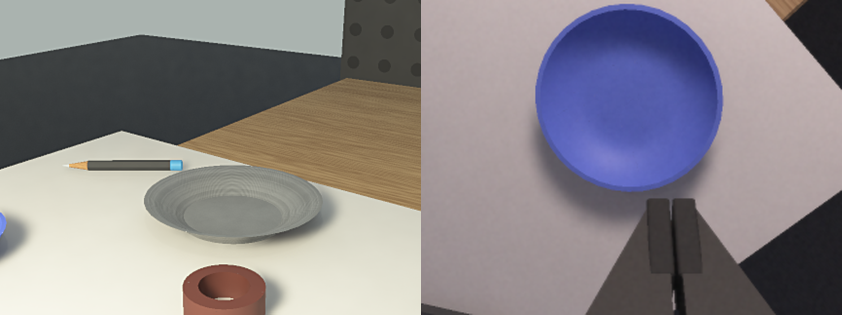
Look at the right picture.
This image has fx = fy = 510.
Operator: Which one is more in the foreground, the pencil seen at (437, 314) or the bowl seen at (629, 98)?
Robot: The bowl.
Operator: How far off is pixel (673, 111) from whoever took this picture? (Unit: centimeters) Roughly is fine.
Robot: Approx. 31 cm.
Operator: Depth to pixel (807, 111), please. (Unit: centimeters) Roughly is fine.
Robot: Approx. 30 cm.
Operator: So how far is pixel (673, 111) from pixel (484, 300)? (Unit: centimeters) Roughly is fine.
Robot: Approx. 20 cm.
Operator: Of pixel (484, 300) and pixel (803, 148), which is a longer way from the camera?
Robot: Pixel (484, 300).
